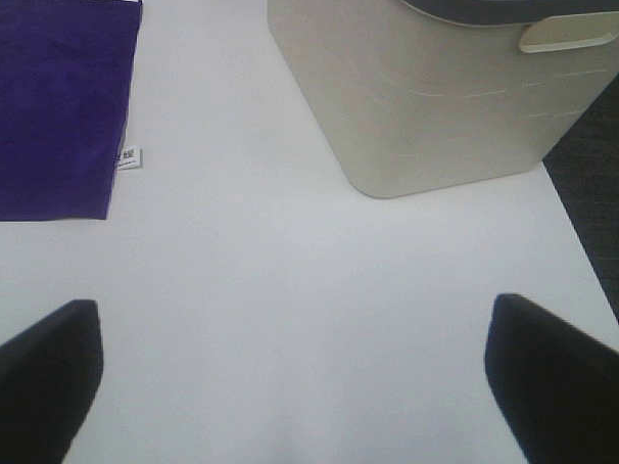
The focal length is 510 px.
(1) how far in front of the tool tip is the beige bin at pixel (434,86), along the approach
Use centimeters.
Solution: 24.7
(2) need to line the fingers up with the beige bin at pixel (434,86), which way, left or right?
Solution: right
